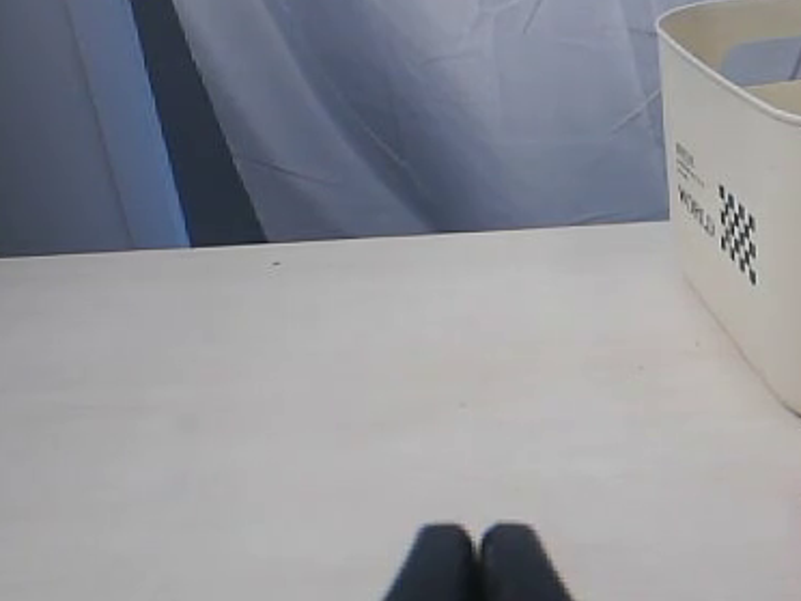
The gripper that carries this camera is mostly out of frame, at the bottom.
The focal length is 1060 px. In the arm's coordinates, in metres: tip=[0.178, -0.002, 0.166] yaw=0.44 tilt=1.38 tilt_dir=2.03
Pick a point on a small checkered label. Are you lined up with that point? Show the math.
Small checkered label: pixel (731, 218)
Going straight down, the gripper lands: below the image
Error right in the image ≈ 0.108 m
Error up in the image ≈ 0.349 m
Image right, in the arm's axes = (cos(yaw), sin(yaw)) = (cos(0.44), sin(0.44)) = (0.905, 0.426)
Image up, in the arm's axes = (-sin(yaw), cos(yaw)) = (-0.426, 0.905)
Move = error right * image right + error up * image up = 0.108 * (0.905, 0.426) + 0.349 * (-0.426, 0.905) = (-0.051, 0.362) m
New position = tip + move = (0.178, -0.002) + (-0.051, 0.362) = (0.127, 0.360) m
Length of the move = sqrt((-0.051)^2 + 0.362^2) = 0.366 m
Lined up (within 0.02 m)? 0.366 >= 0.02, so no
